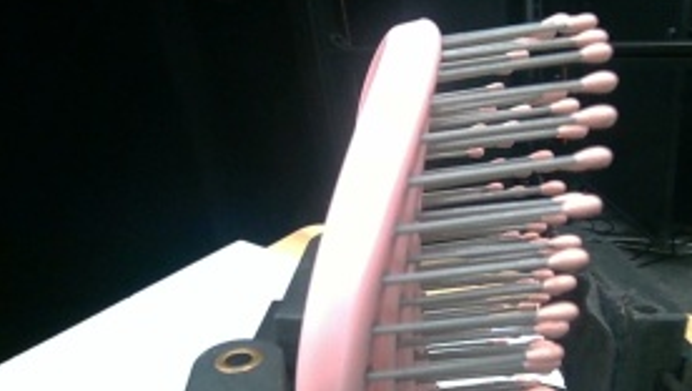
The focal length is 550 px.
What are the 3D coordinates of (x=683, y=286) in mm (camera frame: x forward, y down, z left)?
(1485, 267, -992)

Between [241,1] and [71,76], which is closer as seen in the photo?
[71,76]

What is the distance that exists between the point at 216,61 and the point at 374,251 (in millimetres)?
1313

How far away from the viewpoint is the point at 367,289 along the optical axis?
0.066 meters

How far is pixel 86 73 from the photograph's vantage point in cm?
111.4

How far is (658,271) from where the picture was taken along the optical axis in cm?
157.8

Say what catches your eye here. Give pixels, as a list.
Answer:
- bristles (502, 251)
- pink hairbrush (379, 259)

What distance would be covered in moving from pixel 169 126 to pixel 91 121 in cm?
16.2

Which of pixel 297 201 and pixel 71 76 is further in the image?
pixel 297 201

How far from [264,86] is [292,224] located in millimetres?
379

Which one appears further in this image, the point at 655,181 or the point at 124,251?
the point at 655,181

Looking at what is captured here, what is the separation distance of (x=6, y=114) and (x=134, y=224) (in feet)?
1.035

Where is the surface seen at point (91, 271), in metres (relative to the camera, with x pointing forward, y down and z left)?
(1.171, 0.159, 0.516)

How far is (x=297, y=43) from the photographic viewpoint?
137.8 centimetres

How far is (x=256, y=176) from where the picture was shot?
1438 millimetres

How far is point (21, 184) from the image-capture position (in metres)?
1.057

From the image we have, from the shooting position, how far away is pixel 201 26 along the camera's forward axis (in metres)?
1.272

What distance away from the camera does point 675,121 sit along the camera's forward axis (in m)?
1.368
